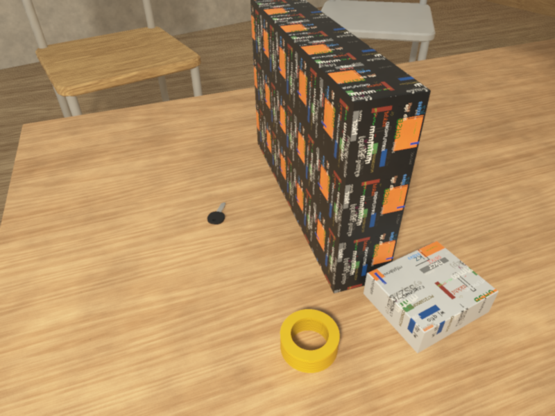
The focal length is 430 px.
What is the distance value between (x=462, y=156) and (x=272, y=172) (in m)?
0.270

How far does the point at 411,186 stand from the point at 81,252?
1.318 feet

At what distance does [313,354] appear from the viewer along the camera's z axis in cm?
34.2

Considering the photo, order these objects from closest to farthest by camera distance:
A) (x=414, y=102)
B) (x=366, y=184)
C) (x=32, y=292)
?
(x=414, y=102) < (x=366, y=184) < (x=32, y=292)

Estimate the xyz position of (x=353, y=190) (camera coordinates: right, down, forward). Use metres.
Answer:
(0.060, -0.014, 0.336)

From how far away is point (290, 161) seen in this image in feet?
1.556

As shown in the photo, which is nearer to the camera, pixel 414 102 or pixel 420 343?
pixel 414 102

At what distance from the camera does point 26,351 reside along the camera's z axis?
370 mm

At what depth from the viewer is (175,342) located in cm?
37.5

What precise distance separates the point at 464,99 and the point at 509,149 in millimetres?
165

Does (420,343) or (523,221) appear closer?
(420,343)

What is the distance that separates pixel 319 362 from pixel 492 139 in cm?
47.0

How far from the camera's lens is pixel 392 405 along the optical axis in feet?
1.077

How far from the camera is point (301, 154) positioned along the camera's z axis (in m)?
0.428

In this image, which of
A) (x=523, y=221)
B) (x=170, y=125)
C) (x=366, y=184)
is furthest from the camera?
(x=170, y=125)

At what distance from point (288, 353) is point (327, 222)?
0.395 ft

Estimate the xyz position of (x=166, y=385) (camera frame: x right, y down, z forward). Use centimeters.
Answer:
(-9.0, 14.3, 34.4)

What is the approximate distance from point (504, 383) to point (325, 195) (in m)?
0.210

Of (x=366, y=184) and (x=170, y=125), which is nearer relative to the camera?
(x=366, y=184)

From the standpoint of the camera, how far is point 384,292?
37.7cm

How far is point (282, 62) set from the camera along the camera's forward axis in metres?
0.432

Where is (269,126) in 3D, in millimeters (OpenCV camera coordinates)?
(-10, -103, 539)

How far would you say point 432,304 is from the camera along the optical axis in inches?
14.36
